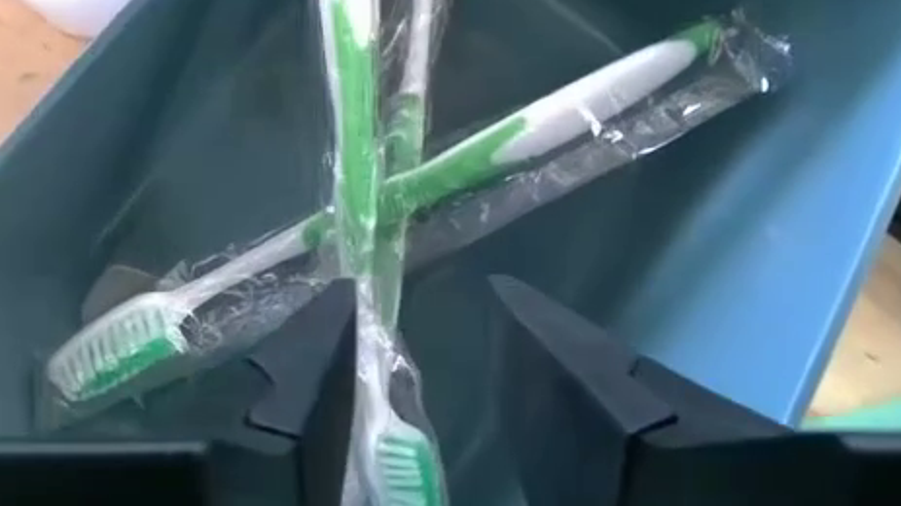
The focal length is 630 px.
the grey bin at (28, 211) L/R of the jaws	Left.
Wrist image vertical direction from the gripper axis for the wrapped green toothbrush at (357, 133)	Up.
the grey bin at (28, 211) offset from fingertips along pointing direction	0.025 metres.
the wrapped green toothbrush at (357, 133) L-R distance from jaws	Left: 0.014 metres.
